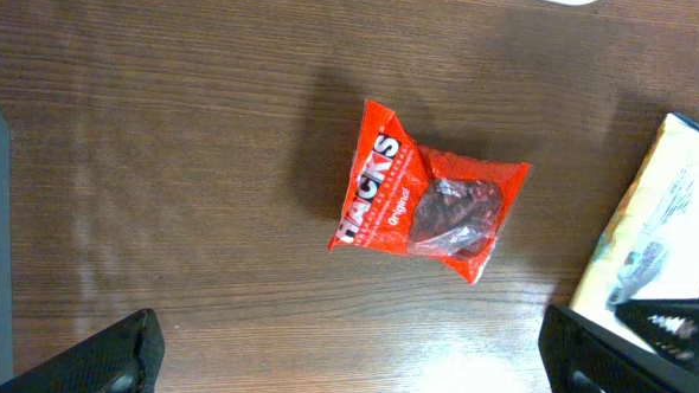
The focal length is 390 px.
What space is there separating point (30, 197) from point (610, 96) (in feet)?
1.644

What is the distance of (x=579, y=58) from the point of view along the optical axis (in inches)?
13.68

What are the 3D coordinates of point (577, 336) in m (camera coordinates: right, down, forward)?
(0.047, 0.029, 0.078)

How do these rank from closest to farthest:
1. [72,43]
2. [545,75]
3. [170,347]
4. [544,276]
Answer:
[72,43] < [170,347] < [545,75] < [544,276]

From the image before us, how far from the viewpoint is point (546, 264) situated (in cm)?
37.0

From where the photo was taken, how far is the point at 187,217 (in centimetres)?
30.8

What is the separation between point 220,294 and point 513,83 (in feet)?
1.026

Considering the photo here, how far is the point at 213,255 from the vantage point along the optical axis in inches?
12.42

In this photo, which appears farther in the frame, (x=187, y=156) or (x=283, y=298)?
(x=283, y=298)

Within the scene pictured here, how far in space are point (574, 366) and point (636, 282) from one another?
37.2cm

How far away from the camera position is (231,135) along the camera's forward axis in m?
0.306

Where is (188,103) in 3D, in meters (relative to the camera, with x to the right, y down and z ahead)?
(-0.124, -0.072, 0.297)

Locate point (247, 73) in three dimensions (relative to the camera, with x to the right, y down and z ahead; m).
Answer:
(-0.081, -0.096, 0.302)

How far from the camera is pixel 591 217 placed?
14.61 inches

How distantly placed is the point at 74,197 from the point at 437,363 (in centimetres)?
34.1

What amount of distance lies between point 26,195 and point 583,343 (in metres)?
0.358

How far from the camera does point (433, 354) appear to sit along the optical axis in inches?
14.23

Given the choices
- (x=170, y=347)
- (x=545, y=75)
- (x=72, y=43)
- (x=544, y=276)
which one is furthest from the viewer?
(x=544, y=276)

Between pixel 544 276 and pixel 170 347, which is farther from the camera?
pixel 544 276

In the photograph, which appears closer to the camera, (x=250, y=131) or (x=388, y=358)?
(x=250, y=131)

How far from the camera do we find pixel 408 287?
34.8 cm

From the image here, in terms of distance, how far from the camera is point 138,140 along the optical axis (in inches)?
11.61

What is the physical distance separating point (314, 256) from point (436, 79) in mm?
184
